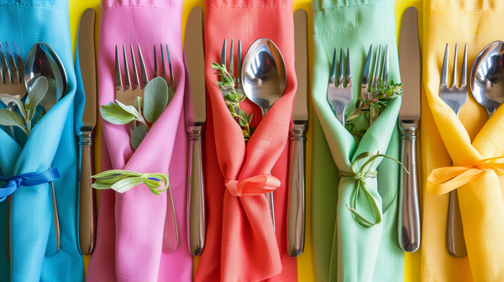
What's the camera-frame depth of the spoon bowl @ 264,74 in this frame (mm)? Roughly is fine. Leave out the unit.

370

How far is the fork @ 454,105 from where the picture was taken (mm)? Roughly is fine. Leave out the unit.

368

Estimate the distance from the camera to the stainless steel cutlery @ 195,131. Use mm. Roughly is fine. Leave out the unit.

363

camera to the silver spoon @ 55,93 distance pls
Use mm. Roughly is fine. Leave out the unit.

367

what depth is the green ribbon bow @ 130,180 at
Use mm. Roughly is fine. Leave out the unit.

336

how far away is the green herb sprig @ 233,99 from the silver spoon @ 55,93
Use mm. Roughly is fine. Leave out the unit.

170

